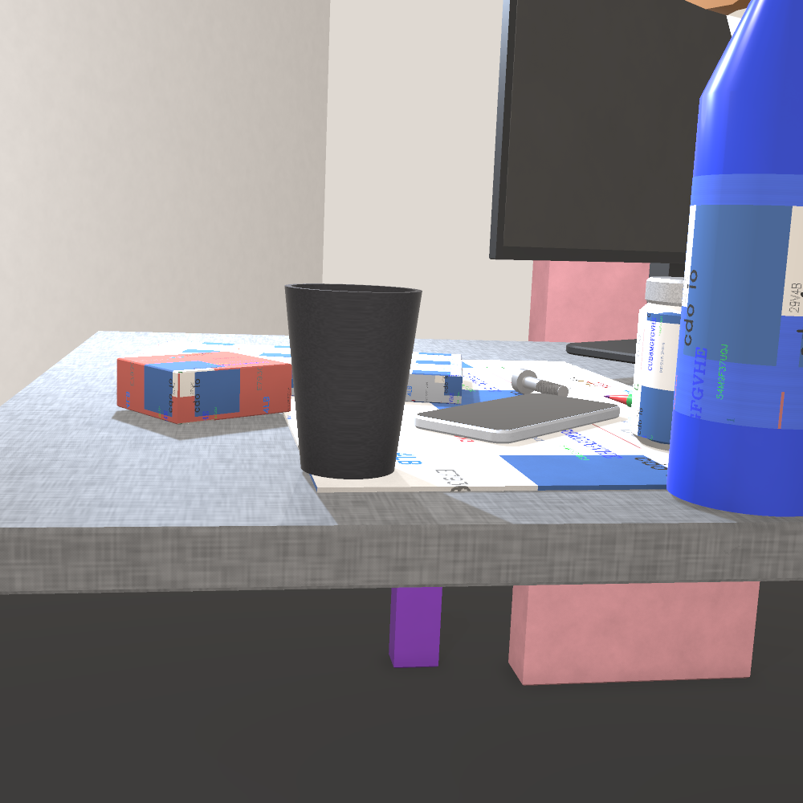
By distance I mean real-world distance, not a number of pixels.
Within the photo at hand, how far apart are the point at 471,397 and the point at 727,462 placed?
313 millimetres

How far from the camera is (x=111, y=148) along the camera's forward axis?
381.0 centimetres

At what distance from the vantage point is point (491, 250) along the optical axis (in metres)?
0.895

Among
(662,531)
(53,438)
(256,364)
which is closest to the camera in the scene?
(662,531)

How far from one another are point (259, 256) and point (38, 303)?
1.602 meters

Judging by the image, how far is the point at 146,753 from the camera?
1740 mm

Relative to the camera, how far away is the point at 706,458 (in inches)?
18.20

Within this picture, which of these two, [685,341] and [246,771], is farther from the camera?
[246,771]

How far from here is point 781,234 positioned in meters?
0.434

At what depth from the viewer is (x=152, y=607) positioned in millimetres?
2405

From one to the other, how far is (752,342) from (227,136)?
14.457ft

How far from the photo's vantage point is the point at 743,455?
0.452 m

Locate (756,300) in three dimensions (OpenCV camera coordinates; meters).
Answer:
(0.155, -0.044, 0.441)

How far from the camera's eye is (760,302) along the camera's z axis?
440 millimetres

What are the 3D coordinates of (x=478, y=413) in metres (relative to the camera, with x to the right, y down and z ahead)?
(0.049, 0.007, 0.640)

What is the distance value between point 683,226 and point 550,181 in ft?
0.727

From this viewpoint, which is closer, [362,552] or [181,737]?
[362,552]

